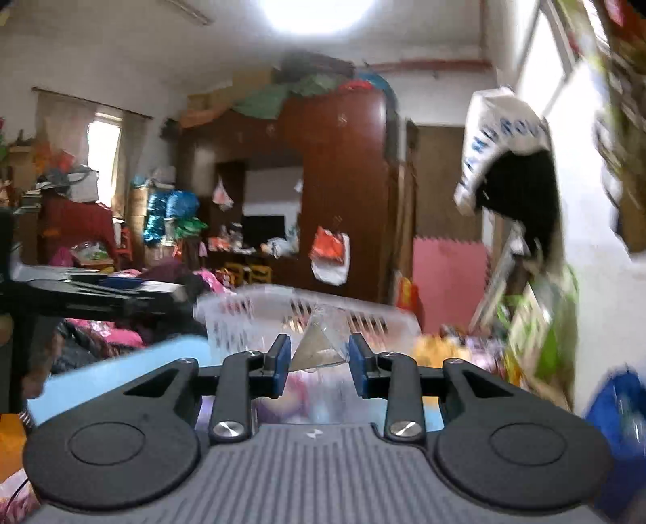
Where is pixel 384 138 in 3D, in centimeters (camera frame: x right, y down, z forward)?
(57.2, -114.9, 243.1)

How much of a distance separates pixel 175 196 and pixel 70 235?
4.263 ft

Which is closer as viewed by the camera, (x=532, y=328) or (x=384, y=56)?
(x=532, y=328)

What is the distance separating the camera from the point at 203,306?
39.3cm

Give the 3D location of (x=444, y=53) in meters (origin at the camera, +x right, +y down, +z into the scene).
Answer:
(1.310, -2.269, 2.370)

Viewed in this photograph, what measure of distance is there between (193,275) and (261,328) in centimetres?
110.4

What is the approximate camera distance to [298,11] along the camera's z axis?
2.142 meters

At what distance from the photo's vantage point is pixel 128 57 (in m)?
2.546

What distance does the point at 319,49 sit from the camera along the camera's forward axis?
9.059ft

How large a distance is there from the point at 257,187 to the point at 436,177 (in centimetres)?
207.3

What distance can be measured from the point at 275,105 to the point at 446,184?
1904 millimetres

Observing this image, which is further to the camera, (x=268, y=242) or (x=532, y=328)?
(x=268, y=242)

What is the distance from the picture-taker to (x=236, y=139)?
305.5 cm

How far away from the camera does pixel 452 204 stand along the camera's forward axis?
2.685m

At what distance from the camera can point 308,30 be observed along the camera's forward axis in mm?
2454

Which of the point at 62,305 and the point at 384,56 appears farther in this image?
the point at 384,56

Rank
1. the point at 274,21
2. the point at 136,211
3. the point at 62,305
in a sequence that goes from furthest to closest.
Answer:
the point at 136,211, the point at 274,21, the point at 62,305

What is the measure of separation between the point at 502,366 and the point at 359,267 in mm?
1685

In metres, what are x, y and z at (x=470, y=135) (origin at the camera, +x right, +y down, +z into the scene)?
(0.664, -0.590, 1.116)

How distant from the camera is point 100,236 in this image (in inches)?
103.29

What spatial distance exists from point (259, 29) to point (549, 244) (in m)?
3.275

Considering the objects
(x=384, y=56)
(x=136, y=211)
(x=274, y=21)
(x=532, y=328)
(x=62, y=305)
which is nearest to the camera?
(x=62, y=305)

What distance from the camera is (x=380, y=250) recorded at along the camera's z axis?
251.3 cm
